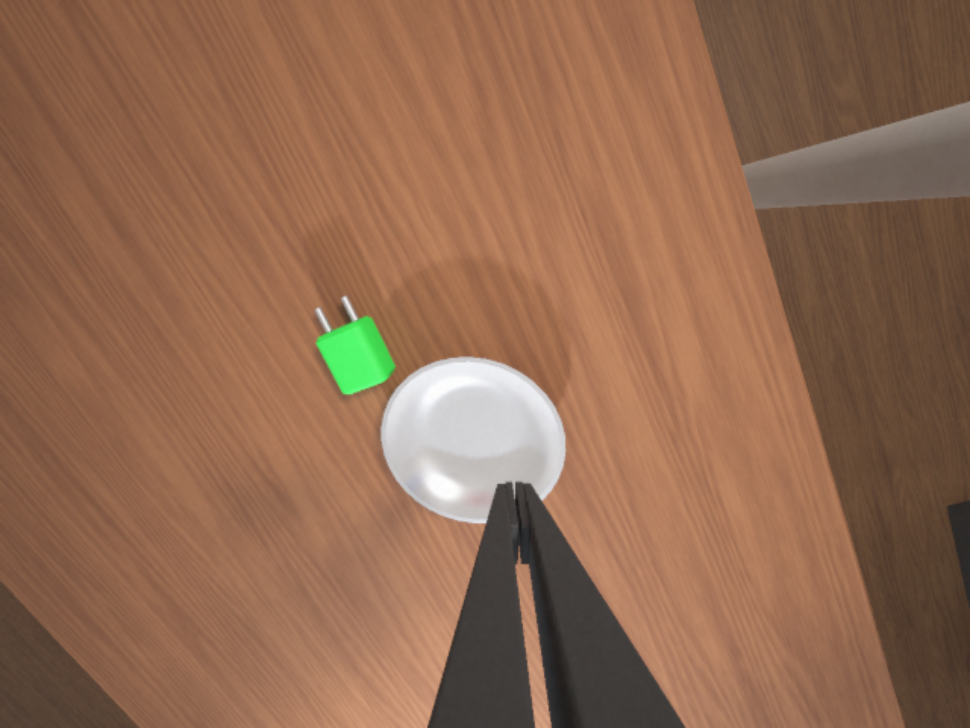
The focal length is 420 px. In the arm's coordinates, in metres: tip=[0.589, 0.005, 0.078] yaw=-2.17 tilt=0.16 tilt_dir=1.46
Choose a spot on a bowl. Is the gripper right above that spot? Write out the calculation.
Bowl: pixel (470, 436)
Going straight down, the gripper lands at: (525, 380)
Error right in the image ≈ -0.036 m
Error up in the image ≈ -0.048 m
Image right, in the arm's axes = (cos(yaw), sin(yaw)) = (cos(-2.17), sin(-2.17)) = (-0.564, -0.826)
Image up, in the arm's axes = (-sin(yaw), cos(yaw)) = (0.826, -0.564)
Move = error right × image right + error up × image up = -0.036 × (-0.564, -0.826) + (-0.048) × (0.826, -0.564) = (-0.019, 0.057) m
New position = tip + move = (0.589, 0.005) + (-0.019, 0.057) = (0.570, 0.062) m
Length of the move = √((-0.019)² + 0.057²) = 0.060 m
Lined up (within 0.02 m)? 0.060 ≥ 0.02, so no
